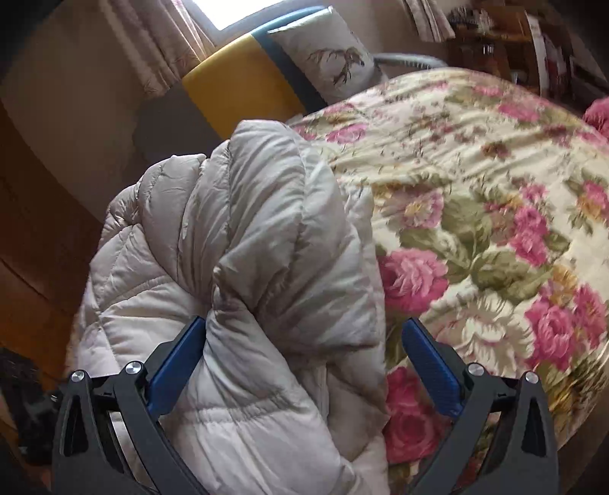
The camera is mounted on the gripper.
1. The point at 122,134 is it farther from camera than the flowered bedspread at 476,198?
yes
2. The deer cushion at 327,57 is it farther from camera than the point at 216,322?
yes
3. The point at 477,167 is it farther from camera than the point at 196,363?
yes
